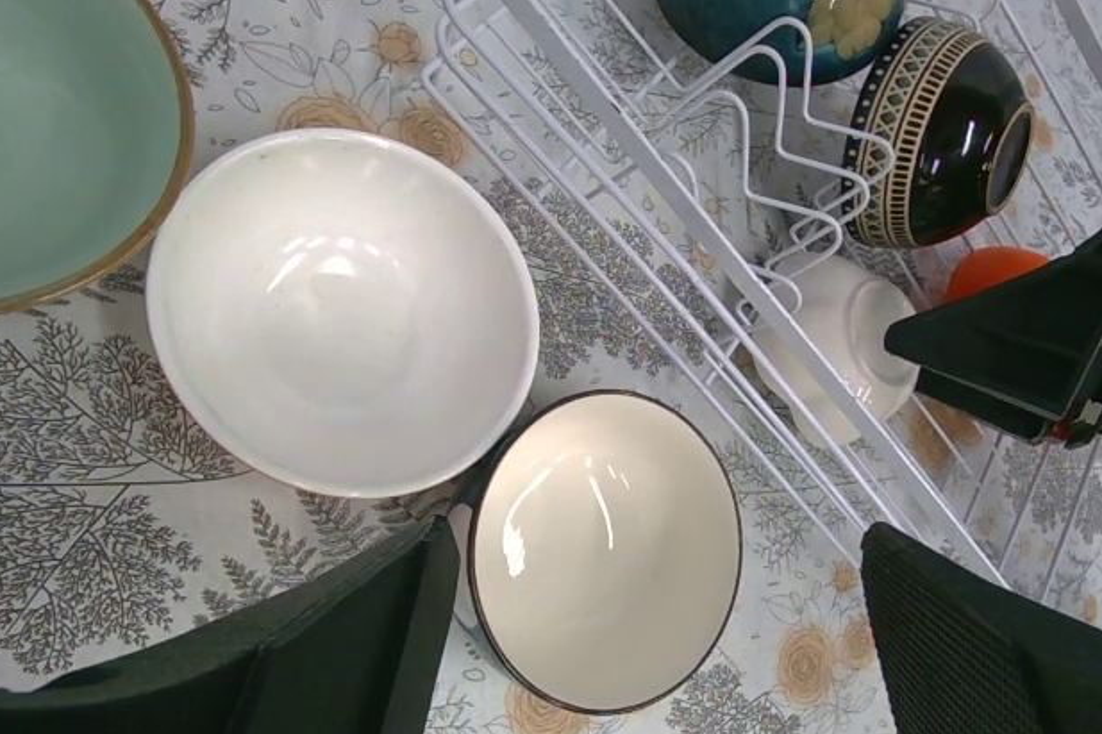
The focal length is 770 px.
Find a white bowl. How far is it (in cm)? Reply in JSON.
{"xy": [342, 313], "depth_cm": 27.9}
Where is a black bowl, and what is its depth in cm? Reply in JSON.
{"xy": [942, 102], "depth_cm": 34.0}
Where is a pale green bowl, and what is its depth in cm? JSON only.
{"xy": [47, 99], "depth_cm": 23.5}
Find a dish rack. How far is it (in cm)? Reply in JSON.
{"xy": [531, 72], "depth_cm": 34.5}
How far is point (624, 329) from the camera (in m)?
0.361
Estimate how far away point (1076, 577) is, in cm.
55.8
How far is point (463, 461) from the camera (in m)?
0.250
